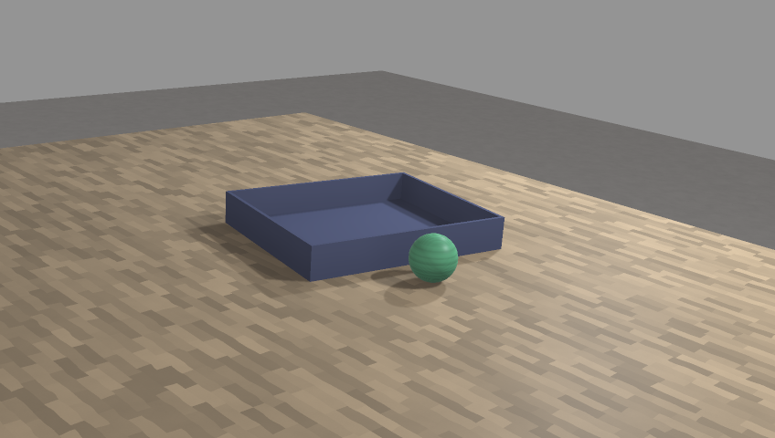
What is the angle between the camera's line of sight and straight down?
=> 72°
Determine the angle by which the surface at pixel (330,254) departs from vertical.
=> 0°
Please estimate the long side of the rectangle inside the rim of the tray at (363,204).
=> 20.5cm
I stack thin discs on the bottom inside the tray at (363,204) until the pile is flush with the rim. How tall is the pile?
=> 2.9cm
